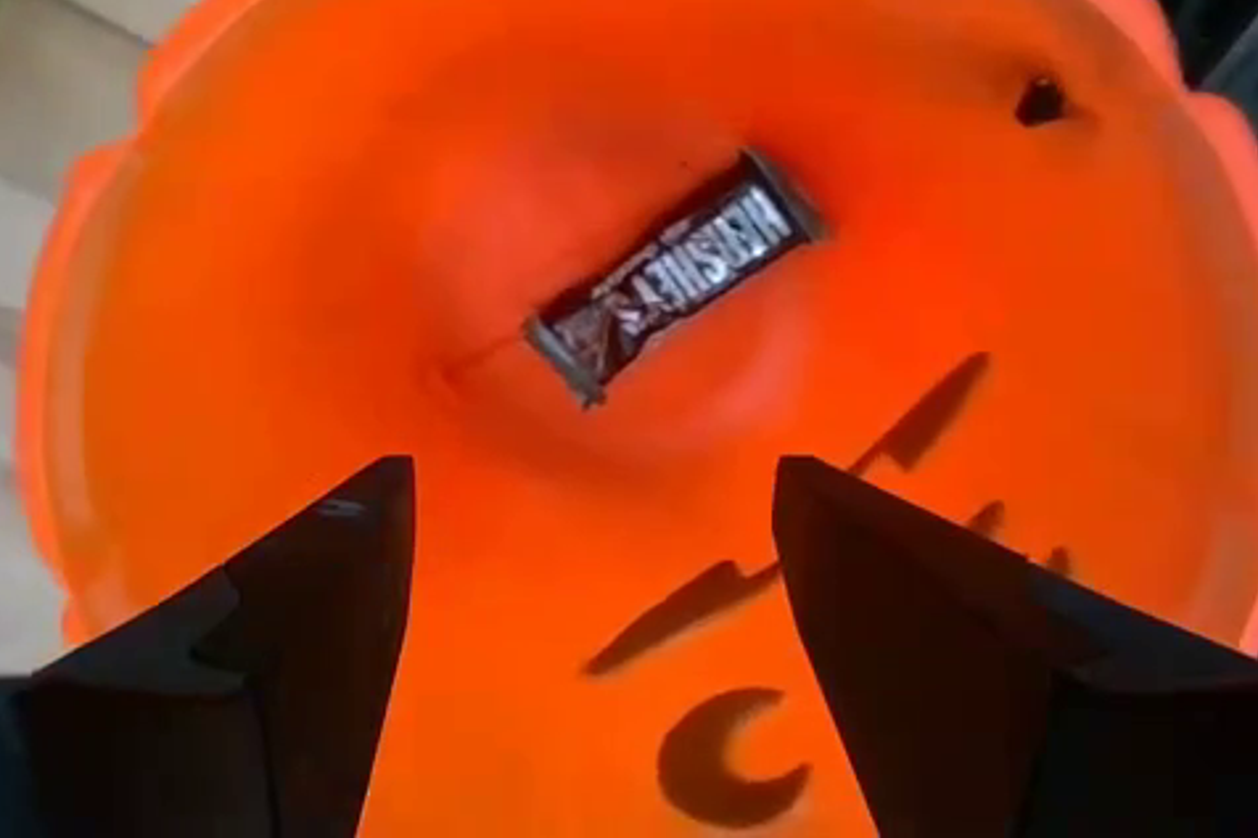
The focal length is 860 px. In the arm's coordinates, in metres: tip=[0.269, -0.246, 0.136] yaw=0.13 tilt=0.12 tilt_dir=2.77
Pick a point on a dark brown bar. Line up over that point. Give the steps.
Dark brown bar: at (680, 276)
Going straight down, the gripper lands at: (625, 282)
Error right in the picture ≈ 0.015 m
Error up in the picture ≈ 0.002 m
Picture right, in the arm's axes = (cos(yaw), sin(yaw)) = (cos(0.13), sin(0.13)) = (0.992, 0.130)
Picture up, in the arm's axes = (-sin(yaw), cos(yaw)) = (-0.130, 0.992)
Move = error right × picture right + error up × picture up = 0.015 × (0.992, 0.130) + 0.002 × (-0.130, 0.992) = (0.015, 0.004) m
Target = tip + move = (0.269, -0.246) + (0.015, 0.004) = (0.284, -0.242) m
Distance to move = √(0.015² + 0.004²) = 0.016 m
Lined up already (within 0.02 m)? 0.016 < 0.02, so yes
